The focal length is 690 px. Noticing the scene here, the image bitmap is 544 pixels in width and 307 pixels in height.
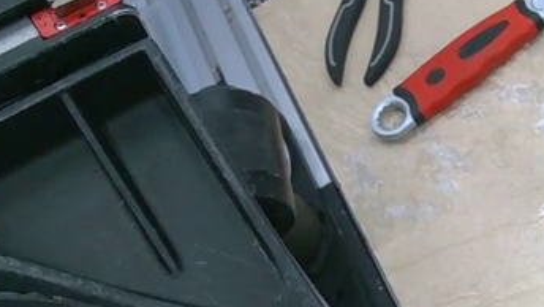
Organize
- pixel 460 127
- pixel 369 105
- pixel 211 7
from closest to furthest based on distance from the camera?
pixel 460 127 → pixel 369 105 → pixel 211 7

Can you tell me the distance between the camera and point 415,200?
1.462 feet

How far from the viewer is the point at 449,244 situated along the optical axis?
42.0 cm

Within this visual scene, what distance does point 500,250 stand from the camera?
401 mm

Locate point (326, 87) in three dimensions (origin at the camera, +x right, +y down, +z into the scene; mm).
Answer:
(42, -48, 523)

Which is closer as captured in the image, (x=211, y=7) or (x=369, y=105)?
(x=369, y=105)

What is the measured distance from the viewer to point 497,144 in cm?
43.3

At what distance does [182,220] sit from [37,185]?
0.114 feet

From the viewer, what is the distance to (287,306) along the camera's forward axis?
6.06 inches

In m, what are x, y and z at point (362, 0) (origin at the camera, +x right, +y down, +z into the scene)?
(0.071, -0.115, 0.537)

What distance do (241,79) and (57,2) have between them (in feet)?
1.30

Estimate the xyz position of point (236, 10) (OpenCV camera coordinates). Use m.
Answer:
(-0.026, -0.116, 0.600)

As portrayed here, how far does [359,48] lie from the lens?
1.716ft

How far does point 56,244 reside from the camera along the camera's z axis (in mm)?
166

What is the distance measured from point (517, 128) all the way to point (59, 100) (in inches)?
13.13

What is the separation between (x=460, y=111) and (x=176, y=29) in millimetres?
271

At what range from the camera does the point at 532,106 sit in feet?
1.42

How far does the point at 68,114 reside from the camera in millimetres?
172

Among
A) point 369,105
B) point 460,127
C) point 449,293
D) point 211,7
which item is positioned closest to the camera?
point 449,293

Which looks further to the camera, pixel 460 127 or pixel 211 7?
pixel 211 7

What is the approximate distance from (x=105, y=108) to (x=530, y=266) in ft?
0.97

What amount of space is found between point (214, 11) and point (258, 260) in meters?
0.47

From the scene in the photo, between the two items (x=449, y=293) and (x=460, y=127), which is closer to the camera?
(x=449, y=293)
